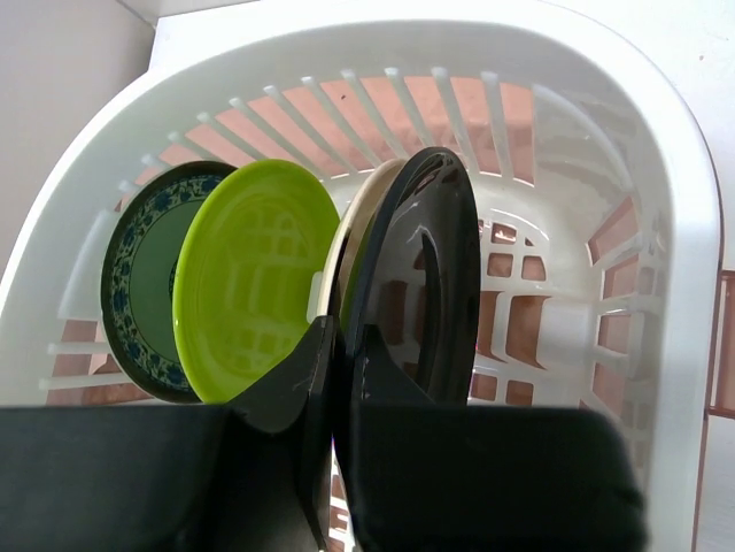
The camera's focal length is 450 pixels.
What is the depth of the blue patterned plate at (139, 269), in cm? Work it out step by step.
Real span: about 12.3 cm
Edge pixels: (142, 387), (176, 168)
Apparent span = sqrt((176 - 142)^2 + (387 - 168)^2) = 222 px
Depth = focal length * real span / apparent span = 450 * 12.3 / 222 = 24.9 cm
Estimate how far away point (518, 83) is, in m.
0.178
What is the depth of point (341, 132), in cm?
26.5
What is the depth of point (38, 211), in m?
0.244
